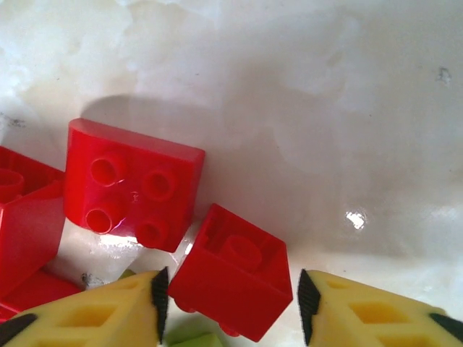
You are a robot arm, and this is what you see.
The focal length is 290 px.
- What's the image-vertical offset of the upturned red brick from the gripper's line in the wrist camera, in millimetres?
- Up: 12 mm
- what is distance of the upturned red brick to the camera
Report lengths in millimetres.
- 82 mm
